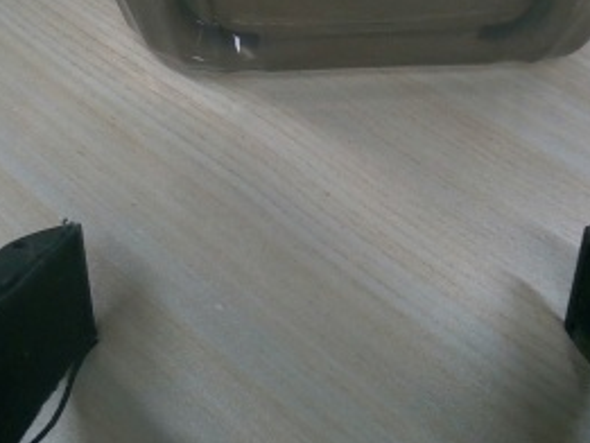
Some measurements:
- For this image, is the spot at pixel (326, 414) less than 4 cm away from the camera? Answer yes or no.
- no
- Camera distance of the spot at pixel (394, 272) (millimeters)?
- 104 mm
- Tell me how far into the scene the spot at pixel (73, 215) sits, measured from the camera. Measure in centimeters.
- 10.9 cm
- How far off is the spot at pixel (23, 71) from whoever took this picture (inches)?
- 4.9 in
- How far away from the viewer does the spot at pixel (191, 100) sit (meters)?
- 0.122 m
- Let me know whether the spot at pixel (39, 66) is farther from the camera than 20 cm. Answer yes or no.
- no
